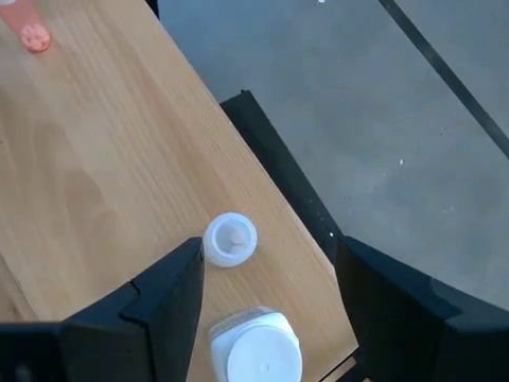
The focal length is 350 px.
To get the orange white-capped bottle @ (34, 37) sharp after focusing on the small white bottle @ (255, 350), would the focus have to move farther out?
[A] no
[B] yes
[B]
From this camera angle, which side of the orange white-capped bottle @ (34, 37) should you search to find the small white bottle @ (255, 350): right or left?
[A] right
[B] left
[A]
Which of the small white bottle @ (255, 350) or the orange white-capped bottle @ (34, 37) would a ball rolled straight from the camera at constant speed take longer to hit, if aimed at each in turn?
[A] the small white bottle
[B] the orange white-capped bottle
[B]
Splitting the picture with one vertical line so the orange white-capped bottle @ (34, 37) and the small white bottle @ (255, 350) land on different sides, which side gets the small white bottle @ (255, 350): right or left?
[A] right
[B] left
[A]
